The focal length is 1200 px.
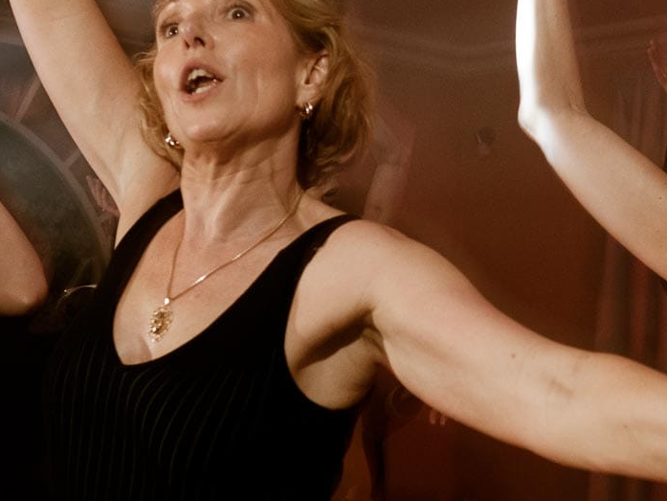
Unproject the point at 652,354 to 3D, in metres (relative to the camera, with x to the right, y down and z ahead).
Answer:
(1.57, 0.51, 5.86)

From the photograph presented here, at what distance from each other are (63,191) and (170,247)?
191 inches

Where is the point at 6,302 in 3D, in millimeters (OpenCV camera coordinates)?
(-480, 73, 1832)

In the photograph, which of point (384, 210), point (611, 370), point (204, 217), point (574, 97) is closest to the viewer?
point (611, 370)

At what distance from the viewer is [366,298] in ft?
3.74

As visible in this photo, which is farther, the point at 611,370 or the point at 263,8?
the point at 263,8

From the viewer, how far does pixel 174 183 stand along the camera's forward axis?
60.1 inches

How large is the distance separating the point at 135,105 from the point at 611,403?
833 millimetres

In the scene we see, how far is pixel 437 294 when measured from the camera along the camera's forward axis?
42.6 inches

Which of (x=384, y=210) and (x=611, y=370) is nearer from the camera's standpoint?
(x=611, y=370)

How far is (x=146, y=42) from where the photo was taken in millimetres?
6006

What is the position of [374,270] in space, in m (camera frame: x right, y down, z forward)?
(0.04, 0.02, 1.14)

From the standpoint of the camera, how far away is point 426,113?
6.98m

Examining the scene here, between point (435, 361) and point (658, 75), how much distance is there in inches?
59.0

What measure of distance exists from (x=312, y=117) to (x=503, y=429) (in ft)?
1.73

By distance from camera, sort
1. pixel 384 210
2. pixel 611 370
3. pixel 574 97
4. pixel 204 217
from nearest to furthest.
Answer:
pixel 611 370 → pixel 204 217 → pixel 574 97 → pixel 384 210

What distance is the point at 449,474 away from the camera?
6774 mm

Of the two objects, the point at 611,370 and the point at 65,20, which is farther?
the point at 65,20

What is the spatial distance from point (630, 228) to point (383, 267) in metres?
0.62

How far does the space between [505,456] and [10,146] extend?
306 cm

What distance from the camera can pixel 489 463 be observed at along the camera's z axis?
6.68 m

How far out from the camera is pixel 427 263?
112 cm

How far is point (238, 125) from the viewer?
51.7 inches
